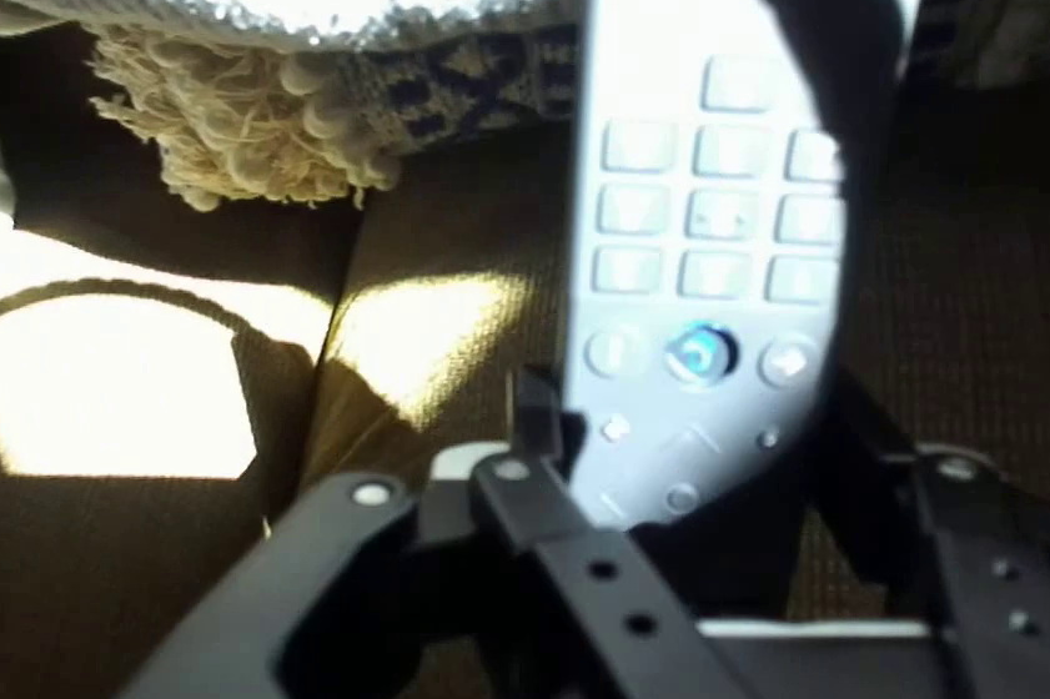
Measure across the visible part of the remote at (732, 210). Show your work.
Real size: about 4.3 cm
Edges: (572, 195), (850, 222)
Size in the image = sqrt((850 - 572)^2 + (222 - 195)^2) = 279 px
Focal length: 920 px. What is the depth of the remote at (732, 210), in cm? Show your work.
Depth = focal length * real size / size in the image = 920 * 4.3 / 279 = 14.2 cm
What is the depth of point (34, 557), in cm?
36.3
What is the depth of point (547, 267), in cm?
36.1
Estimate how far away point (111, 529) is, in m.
0.374
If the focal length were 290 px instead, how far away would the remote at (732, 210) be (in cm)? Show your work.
Depth = focal length * real size / size in the image = 290 * 4.3 / 279 = 4.5 cm
